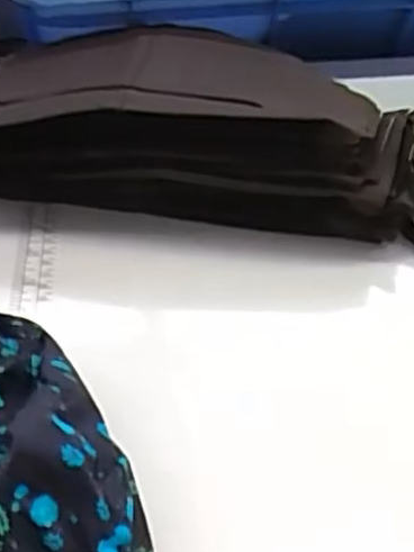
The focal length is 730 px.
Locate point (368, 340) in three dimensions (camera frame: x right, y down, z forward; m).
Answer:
(0.091, 0.036, 0.408)

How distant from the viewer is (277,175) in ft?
1.39

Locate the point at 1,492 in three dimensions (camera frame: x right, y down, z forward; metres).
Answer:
(-0.063, 0.067, 0.224)

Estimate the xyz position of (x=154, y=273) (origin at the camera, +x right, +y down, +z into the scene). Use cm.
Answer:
(-3.1, -0.1, 43.6)

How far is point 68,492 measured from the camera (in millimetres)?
236

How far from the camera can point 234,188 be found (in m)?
0.42

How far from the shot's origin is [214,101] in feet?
1.42

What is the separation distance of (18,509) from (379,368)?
240mm

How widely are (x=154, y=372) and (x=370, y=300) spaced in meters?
0.13

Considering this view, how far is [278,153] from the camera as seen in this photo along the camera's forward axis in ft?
1.38

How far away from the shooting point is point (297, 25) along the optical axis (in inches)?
23.78

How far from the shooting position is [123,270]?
43.6cm

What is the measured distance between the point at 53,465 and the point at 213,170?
0.23m

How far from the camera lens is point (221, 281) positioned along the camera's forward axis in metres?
0.43

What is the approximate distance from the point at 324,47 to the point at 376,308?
30.4 cm

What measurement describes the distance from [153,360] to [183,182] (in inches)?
4.06

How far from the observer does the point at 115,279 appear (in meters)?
0.43

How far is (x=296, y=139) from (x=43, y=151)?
0.14m
